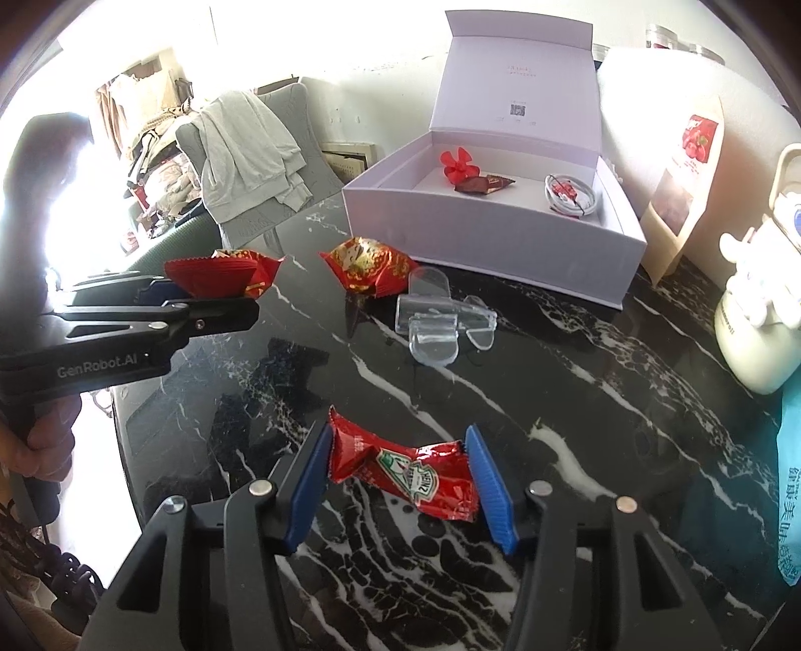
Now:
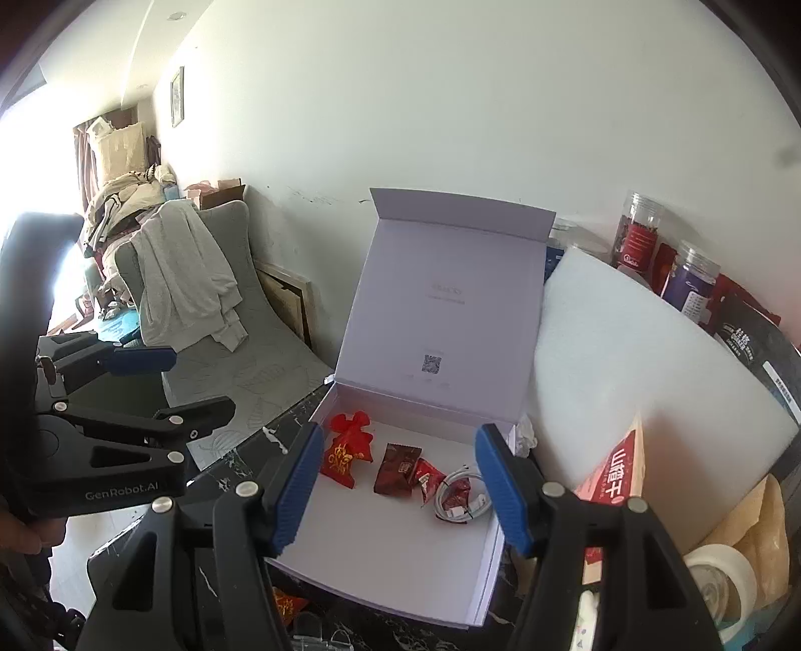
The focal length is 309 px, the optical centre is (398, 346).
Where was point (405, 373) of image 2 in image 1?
[496, 116]
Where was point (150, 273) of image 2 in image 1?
[212, 143]
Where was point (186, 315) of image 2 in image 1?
[250, 178]
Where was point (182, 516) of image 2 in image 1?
on the gripper
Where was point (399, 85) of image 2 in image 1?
out of view
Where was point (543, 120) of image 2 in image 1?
out of view
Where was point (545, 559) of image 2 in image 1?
on the gripper
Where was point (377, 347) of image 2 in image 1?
[468, 103]
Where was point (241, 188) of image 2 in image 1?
[295, 79]
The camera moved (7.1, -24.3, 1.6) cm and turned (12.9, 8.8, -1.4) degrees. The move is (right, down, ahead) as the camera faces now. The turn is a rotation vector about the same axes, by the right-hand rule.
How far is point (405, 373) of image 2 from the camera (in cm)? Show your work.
In image 1: (496, 116)
Lens distortion: too large to triangulate
Estimated depth ≈ 35.1 cm
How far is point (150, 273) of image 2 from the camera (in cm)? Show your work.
In image 1: (212, 143)
Lens distortion: too large to triangulate
Estimated depth ≈ 61.6 cm
